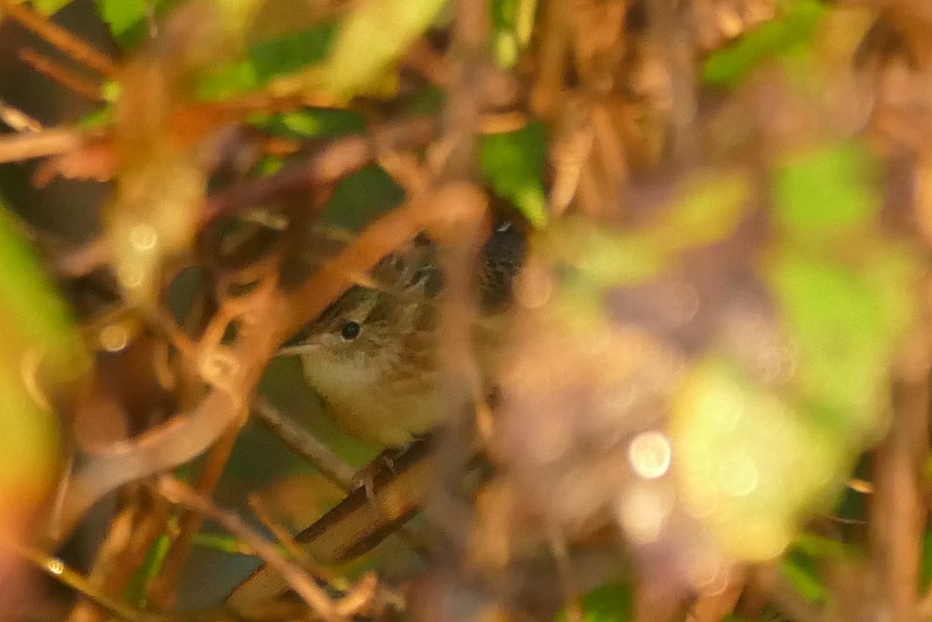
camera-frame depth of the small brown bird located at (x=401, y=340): 41.6 cm.
